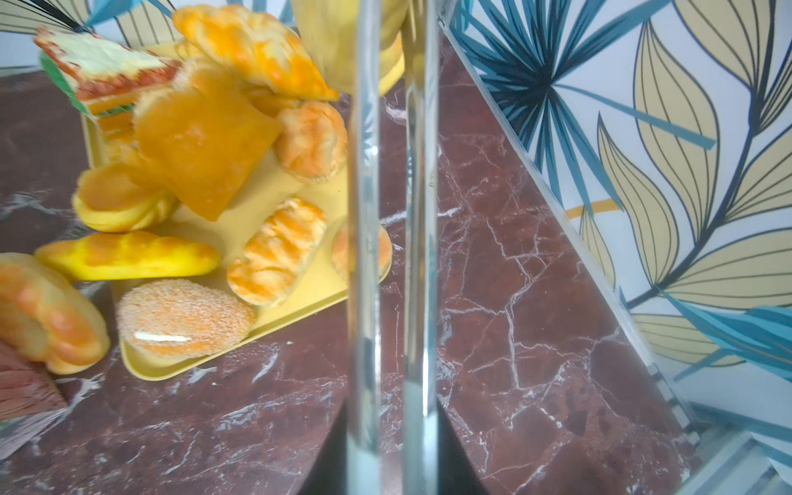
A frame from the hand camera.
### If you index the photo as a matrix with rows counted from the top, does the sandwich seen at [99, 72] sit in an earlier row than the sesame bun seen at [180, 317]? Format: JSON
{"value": "yes"}

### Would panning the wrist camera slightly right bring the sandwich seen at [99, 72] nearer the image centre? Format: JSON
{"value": "no"}

